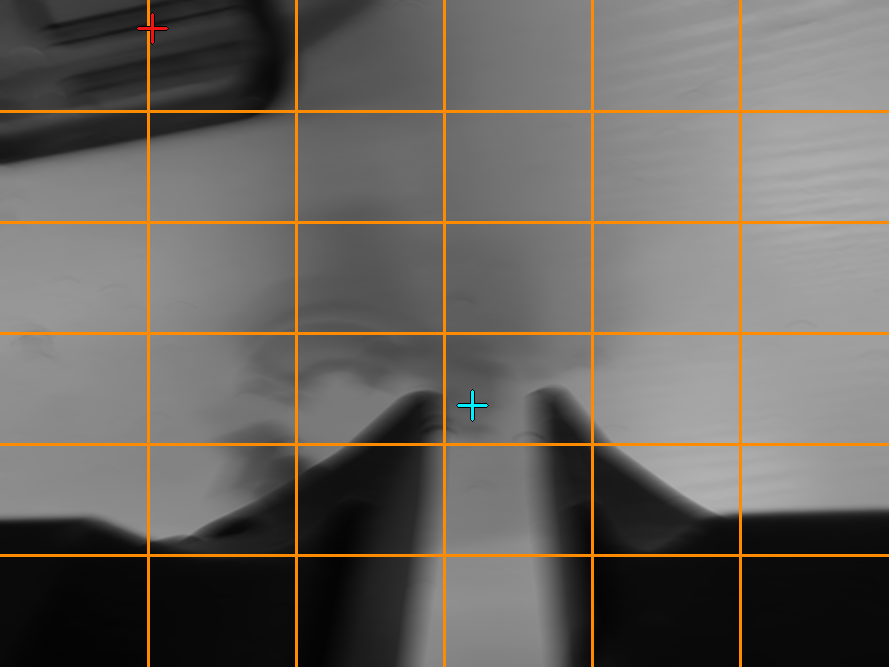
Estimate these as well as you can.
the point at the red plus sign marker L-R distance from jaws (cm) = 6.1 left
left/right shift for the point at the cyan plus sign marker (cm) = 0.4 left
